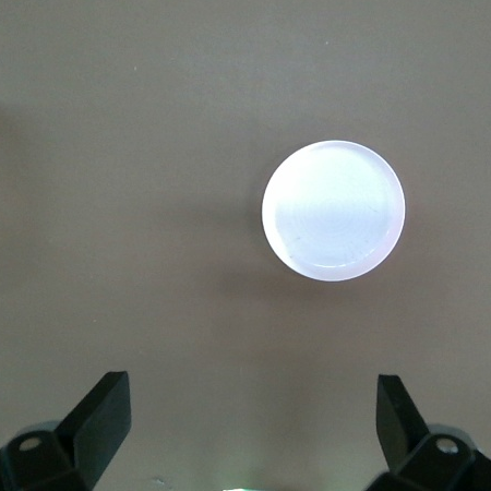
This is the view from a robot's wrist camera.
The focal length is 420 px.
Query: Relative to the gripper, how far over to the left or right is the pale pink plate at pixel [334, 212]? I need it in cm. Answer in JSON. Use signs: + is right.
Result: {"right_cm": 8.0}
